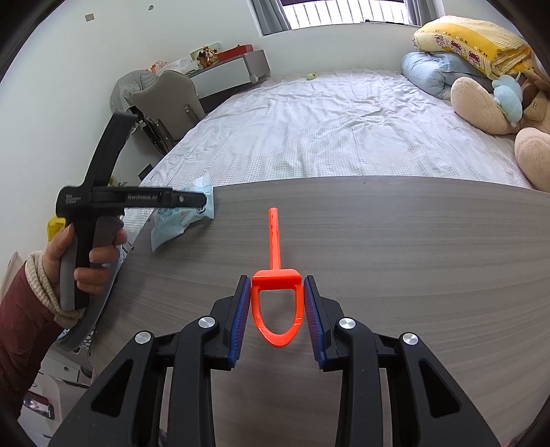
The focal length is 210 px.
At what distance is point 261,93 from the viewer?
1.008 metres

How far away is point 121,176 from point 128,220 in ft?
3.550

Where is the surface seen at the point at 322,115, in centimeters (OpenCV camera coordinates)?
(15.2, -39.1, 60.4)

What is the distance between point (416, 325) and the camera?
12.3cm

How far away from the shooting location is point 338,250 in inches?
7.24

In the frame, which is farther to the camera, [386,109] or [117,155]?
[386,109]

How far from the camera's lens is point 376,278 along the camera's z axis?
0.157 meters

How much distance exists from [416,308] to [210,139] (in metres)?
0.789

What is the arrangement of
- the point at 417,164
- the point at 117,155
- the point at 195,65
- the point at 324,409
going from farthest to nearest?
the point at 195,65
the point at 417,164
the point at 117,155
the point at 324,409

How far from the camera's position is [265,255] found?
0.203 m

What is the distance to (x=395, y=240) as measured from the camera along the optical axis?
17.2 cm

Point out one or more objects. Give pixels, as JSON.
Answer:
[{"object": "packet", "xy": [182, 213]}, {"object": "orange plastic clip", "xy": [276, 292]}]

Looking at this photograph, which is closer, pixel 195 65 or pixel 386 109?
pixel 386 109

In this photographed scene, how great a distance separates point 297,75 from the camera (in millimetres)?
1180

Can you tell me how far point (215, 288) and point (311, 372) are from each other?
11.7 cm

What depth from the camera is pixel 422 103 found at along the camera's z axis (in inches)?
22.37

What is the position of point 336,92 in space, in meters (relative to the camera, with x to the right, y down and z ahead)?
(0.268, -0.627, 0.752)

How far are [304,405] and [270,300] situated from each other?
92 mm
